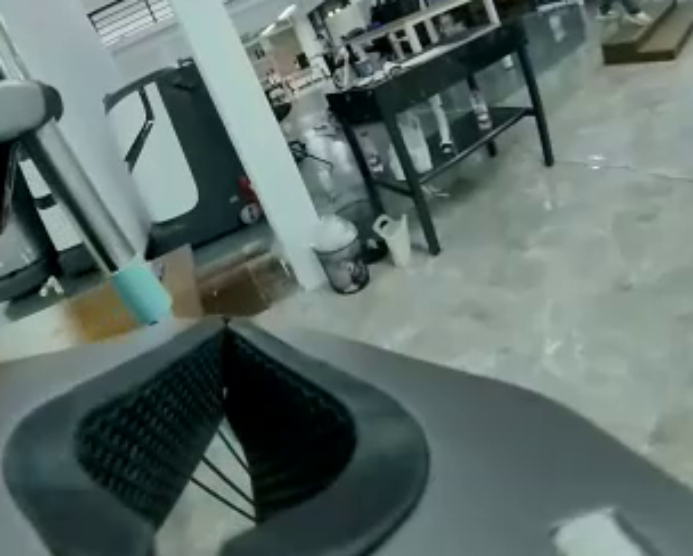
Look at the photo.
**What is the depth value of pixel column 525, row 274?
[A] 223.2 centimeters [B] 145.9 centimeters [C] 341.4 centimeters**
[B]

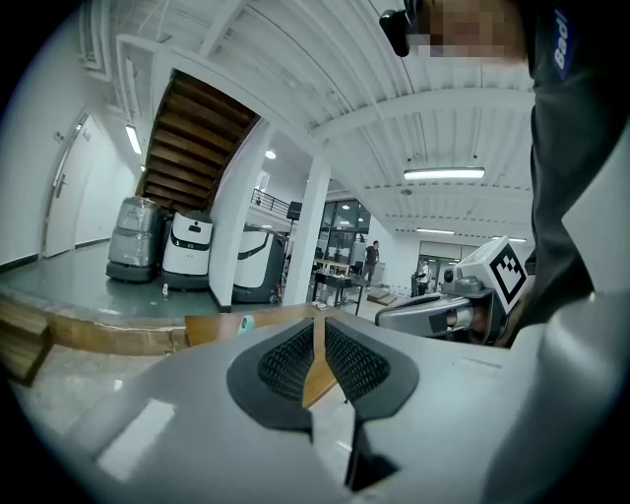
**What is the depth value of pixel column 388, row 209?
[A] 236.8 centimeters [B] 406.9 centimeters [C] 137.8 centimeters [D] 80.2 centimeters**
[B]

